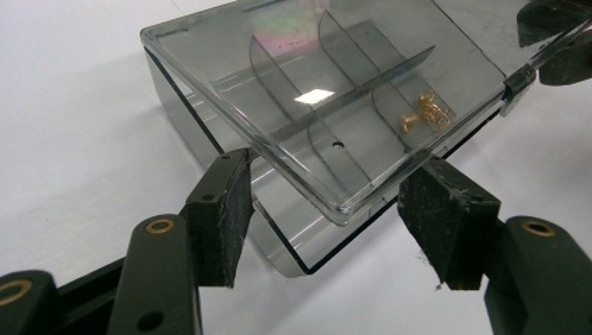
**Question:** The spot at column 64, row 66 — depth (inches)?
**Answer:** around 6.6in

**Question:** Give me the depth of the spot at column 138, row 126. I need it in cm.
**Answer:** around 16.4cm

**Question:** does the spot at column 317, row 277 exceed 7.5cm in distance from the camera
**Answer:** yes

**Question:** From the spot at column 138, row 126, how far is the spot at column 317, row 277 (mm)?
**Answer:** around 125mm

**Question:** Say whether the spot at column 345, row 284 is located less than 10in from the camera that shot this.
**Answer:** yes

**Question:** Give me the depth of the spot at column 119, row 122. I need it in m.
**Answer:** around 0.162m

